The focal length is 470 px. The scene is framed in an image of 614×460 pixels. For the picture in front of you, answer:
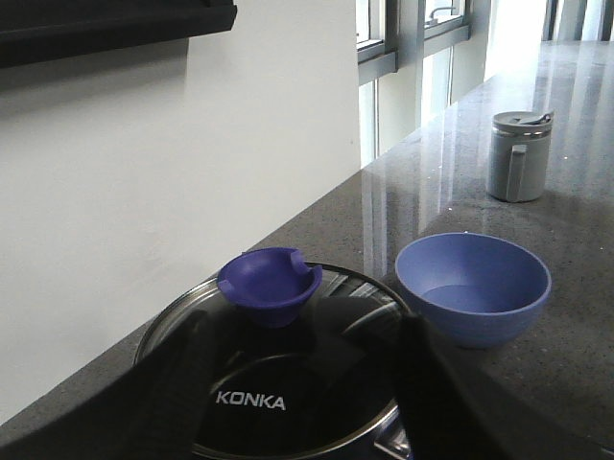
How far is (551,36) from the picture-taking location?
220.4cm

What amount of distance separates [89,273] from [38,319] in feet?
0.19

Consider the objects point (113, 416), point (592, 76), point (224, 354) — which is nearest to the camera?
point (113, 416)

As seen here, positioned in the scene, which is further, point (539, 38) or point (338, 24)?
point (539, 38)

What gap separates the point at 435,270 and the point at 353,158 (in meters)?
0.38

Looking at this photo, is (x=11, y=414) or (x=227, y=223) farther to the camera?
(x=227, y=223)

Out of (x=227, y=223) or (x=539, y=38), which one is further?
(x=539, y=38)

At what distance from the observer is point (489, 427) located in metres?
0.07

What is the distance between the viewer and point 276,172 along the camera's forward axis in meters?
0.69

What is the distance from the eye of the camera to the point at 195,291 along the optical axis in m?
0.34

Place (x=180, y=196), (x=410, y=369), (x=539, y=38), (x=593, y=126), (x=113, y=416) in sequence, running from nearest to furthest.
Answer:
(x=113, y=416) < (x=410, y=369) < (x=180, y=196) < (x=593, y=126) < (x=539, y=38)

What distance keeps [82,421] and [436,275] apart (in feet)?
1.67

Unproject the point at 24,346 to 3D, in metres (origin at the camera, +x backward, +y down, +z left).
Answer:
(-0.424, 0.121, 0.251)

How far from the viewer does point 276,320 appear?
0.26 metres

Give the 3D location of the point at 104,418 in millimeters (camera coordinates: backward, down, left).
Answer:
(-71, 31, 30)

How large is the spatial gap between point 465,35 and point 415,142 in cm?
149.1

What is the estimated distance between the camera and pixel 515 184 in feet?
2.37

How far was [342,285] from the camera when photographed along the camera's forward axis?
33.1 centimetres

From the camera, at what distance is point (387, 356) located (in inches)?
10.43

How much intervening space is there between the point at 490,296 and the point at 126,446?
0.51m

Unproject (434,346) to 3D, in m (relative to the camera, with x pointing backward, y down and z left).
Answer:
(-0.093, 0.027, -0.025)

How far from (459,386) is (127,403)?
0.05 m

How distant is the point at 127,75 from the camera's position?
45.7cm
